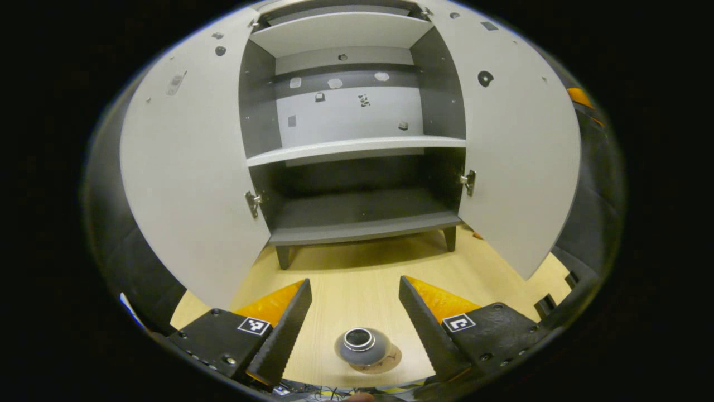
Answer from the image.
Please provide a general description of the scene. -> A small cabinet with a dark interior and light-coloured doors stands with both doors swung outward, and several dark and light patches are visible on its surfaces. In the foreground, a rounded grey object with a circular opening at its top sits between two dark gripper jaws that have orange parts and black-and-white markers. The view is circular and distorted, with black surrounding it.
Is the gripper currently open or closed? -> The gripper is open.
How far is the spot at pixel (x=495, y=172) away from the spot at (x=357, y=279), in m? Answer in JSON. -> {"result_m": 0.377}
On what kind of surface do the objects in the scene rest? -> A light wood-coloured surface.
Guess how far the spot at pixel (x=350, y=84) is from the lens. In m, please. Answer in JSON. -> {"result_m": 0.447}
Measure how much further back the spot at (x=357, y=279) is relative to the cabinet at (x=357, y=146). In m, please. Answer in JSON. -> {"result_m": 0.093}
